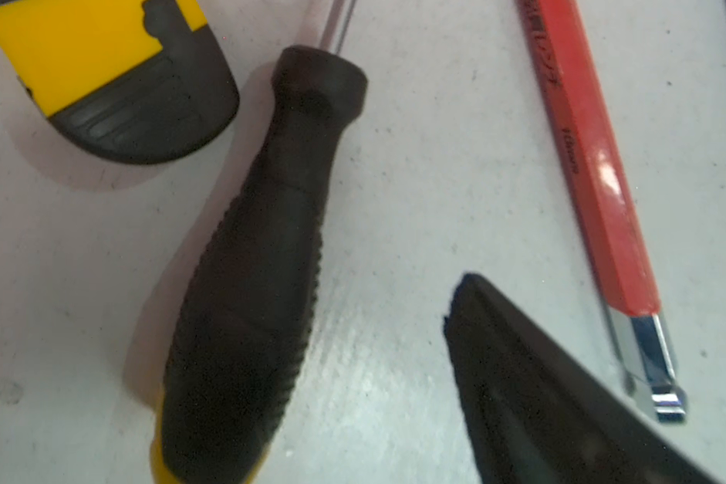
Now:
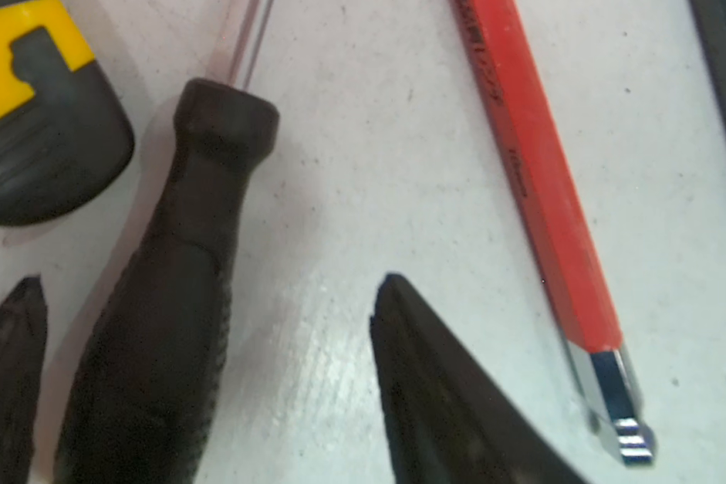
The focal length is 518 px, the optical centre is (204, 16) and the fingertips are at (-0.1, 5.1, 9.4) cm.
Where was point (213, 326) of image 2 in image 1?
[310, 263]
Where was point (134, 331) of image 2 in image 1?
[245, 261]
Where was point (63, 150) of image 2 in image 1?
[184, 99]
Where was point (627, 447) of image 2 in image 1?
[662, 405]
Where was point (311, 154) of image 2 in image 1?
[384, 124]
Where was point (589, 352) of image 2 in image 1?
[630, 317]
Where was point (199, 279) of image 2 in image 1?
[300, 220]
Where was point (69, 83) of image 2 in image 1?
[189, 42]
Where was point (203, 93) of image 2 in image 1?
[303, 58]
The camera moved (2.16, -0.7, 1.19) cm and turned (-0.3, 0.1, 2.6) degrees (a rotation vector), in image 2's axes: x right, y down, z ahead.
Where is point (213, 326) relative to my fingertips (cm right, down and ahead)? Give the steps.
Match in image 1: (310, 263)
Lens distortion: small
Without the rotation = (310, 263) rotated by (0.3, -0.1, -2.6) degrees = (320, 255)
Shift in x = 320 - 213 = 107 px
Pixels from centre = 320 - 204 = 116 px
Depth = (focal length × move right - pixels from centre × move ahead) / shift = (518 × 2.16 - 116 × 1.19) / 107 = (1118.88 - 138.04) / 107 = 980.84 / 107 = 9.2 cm
Right of the camera ≈ 0.1 cm
Down from the camera ≈ 5.1 cm
From the fingertips = (right, down, depth) - fingertips = (0.1, 5.1, 9.2) - (-0.1, 5.1, 9.4) = (0.2, 0.0, -0.2) cm
If I closed now, would that point be between the fingertips? yes
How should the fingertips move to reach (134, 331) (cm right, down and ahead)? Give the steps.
Match in image 1: (245, 261)
Lens distortion: small
Without the rotation = (245, 261) rotated by (0.3, -0.1, -2.6) degrees = (255, 256)
Shift in x = 255 - 134 = 121 px
Pixels from centre = 255 - 204 = 51 px
Depth = (focal length × move right - pixels from centre × move ahead) / shift = (518 × 2.16 - 51 × 1.19) / 121 = (1118.88 - 60.69) / 121 = 1058.19 / 121 = 8.7 cm
Right of the camera ≈ -1.2 cm
Down from the camera ≈ 5.0 cm
From the fingertips = (right, down, depth) - fingertips = (-1.2, 5.0, 8.7) - (-0.1, 5.1, 9.4) = (-1.1, -0.1, -0.7) cm
If I closed now, would that point be between the fingertips? yes
